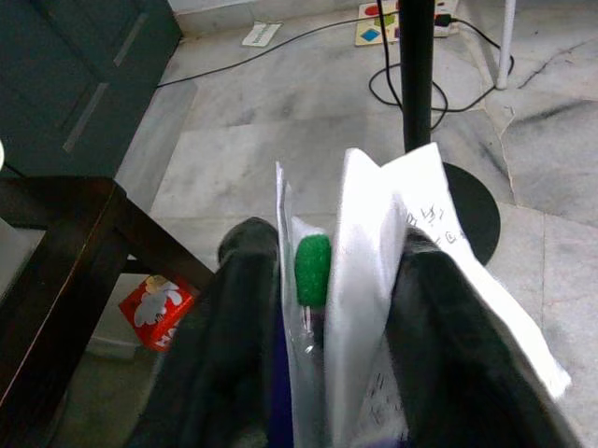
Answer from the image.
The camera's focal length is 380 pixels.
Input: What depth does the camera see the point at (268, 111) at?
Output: Around 1.012 meters.
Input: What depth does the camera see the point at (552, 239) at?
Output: Around 0.665 meters.
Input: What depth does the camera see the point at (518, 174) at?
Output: Around 0.744 meters.
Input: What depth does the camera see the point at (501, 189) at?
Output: Around 0.737 meters.
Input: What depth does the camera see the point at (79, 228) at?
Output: Around 0.372 meters.
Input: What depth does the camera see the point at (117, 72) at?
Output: Around 1.048 meters.
